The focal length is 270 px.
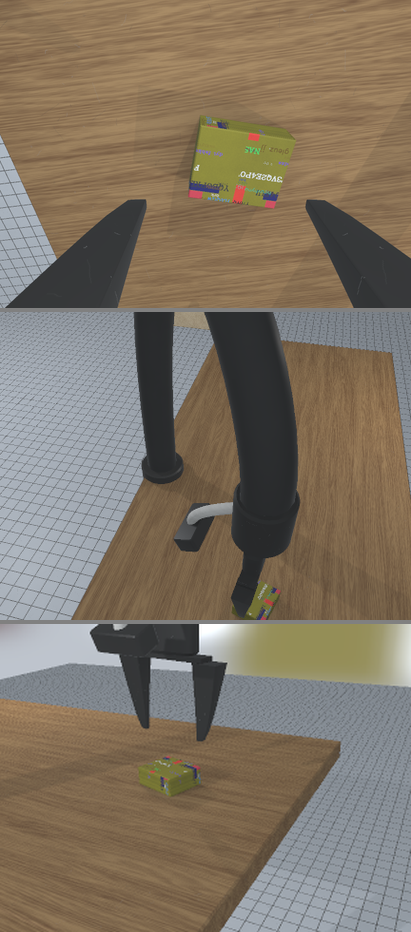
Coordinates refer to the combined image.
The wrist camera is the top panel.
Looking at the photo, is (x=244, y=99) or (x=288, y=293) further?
(x=288, y=293)

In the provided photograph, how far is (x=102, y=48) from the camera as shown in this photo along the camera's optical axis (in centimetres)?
17.2

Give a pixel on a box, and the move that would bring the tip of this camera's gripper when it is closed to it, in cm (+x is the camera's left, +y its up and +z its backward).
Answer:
[240, 162], offset (-1.3, 1.9, -4.6)

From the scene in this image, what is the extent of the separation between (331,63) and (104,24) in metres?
0.148

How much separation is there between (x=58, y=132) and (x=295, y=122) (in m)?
0.171

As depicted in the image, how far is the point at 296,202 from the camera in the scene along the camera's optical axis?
223 mm

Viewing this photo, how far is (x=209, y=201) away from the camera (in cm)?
22.1

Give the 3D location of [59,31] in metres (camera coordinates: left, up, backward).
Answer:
(0.091, 0.076, -0.167)

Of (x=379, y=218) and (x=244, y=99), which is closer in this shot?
(x=244, y=99)

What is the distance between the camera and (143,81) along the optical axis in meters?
0.181

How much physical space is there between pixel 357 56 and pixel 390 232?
161mm

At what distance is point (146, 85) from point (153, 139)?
4.0 centimetres

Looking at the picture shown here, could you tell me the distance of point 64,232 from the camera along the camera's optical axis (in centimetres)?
22.9

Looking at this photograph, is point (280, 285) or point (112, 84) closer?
point (112, 84)

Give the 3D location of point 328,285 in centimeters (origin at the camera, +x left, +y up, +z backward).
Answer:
(-12.1, -12.9, -26.4)

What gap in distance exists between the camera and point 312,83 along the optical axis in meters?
0.184

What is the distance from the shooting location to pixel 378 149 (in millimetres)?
206

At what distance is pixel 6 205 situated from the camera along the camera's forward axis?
1143mm
